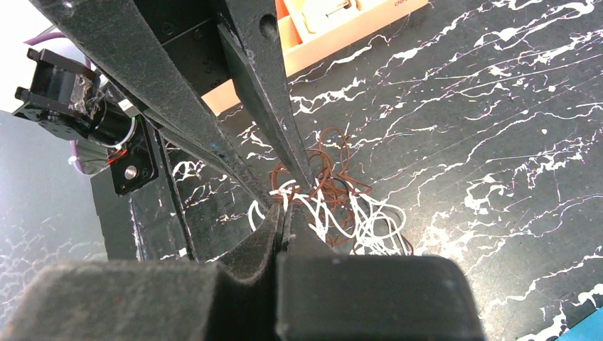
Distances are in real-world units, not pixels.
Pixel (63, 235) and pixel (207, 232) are 0.245 m apart.
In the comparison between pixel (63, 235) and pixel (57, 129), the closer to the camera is pixel (57, 129).
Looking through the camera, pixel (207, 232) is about 0.388 m away.
